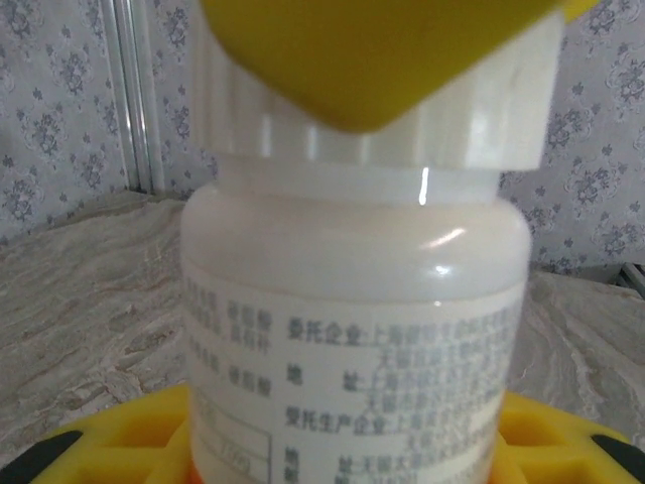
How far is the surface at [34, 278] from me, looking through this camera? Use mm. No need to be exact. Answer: 388
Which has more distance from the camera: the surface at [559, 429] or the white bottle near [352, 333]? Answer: surface at [559, 429]
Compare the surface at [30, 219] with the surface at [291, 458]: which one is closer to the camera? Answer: surface at [291, 458]
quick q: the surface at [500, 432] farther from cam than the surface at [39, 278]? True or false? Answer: false
